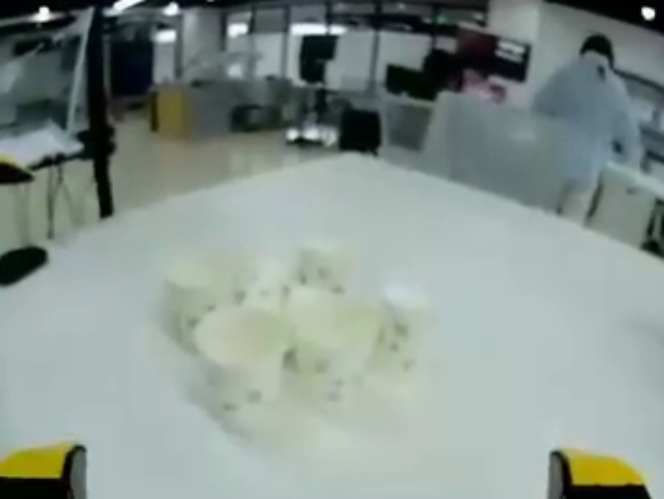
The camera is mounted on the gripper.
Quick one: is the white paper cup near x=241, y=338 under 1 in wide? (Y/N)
N

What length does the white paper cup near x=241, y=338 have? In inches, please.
Around 3.3 in

